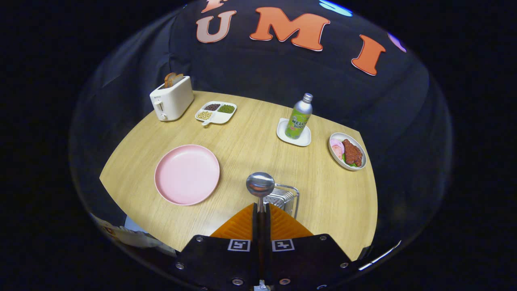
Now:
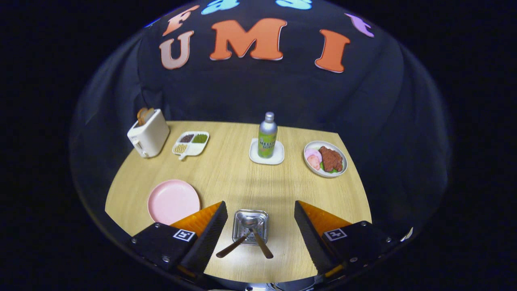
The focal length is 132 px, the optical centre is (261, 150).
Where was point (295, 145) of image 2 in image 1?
[320, 132]
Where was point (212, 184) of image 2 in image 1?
[235, 156]
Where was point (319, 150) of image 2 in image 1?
[342, 142]
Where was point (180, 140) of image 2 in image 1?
[204, 108]
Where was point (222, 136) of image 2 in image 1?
[250, 111]
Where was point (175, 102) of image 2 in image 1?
[202, 74]
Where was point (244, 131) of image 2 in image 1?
[272, 110]
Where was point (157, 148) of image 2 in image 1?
[178, 113]
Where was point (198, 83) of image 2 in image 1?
[233, 58]
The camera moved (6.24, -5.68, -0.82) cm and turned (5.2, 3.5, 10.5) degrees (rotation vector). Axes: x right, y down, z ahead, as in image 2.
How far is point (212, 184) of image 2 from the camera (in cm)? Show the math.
Same point in image 1: (235, 156)
Lens distortion: too large to triangulate
Depth by eye ≈ 40.1 cm
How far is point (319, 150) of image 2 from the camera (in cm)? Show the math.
Same point in image 1: (342, 142)
Lens distortion: too large to triangulate
Depth by eye ≈ 52.6 cm
